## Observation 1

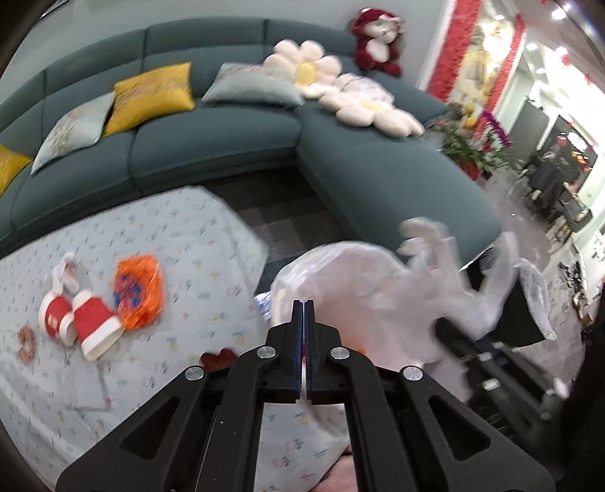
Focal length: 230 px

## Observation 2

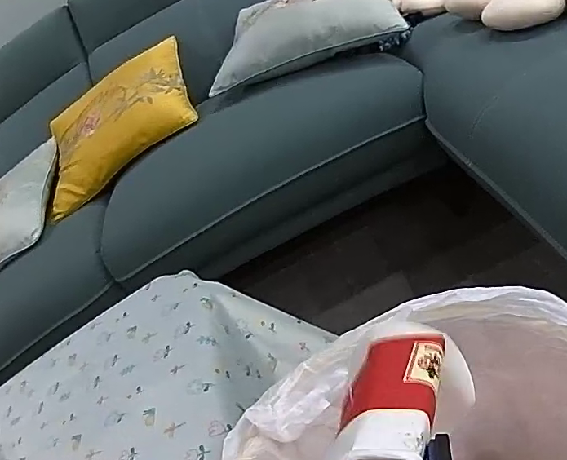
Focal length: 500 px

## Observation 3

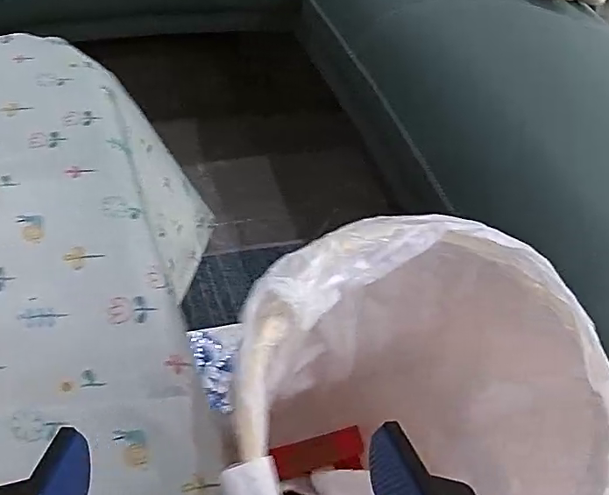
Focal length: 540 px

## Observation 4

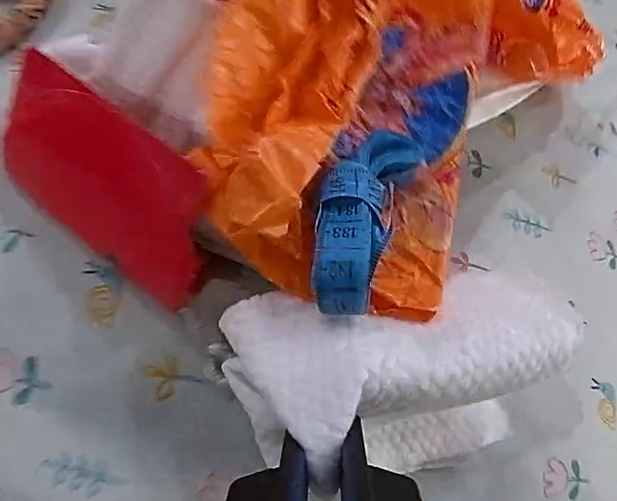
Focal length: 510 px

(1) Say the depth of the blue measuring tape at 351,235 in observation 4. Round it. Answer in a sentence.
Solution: The blue measuring tape at 351,235 in observation 4 appears at a camera distance of 13 centimeters.
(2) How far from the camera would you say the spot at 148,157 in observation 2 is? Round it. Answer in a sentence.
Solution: The range from the camera to the spot at 148,157 in observation 2 is 108 centimeters.
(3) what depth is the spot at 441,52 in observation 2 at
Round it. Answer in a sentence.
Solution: From where the picture was taken, the spot at 441,52 in observation 2 is about 91 centimeters away.
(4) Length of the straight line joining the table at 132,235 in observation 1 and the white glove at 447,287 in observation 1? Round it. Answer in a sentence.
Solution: The distance separating the table at 132,235 in observation 1 and the white glove at 447,287 in observation 1 is roughly 48 centimeters.
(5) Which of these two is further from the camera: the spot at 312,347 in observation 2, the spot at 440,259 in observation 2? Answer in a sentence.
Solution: Of the spot at 312,347 in observation 2 and the spot at 440,259 in observation 2, the more distant from the viewpoint is the spot at 440,259 in observation 2.
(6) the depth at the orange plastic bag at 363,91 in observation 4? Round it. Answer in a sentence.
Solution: The orange plastic bag at 363,91 in observation 4 is at a depth of 14 centimeters.
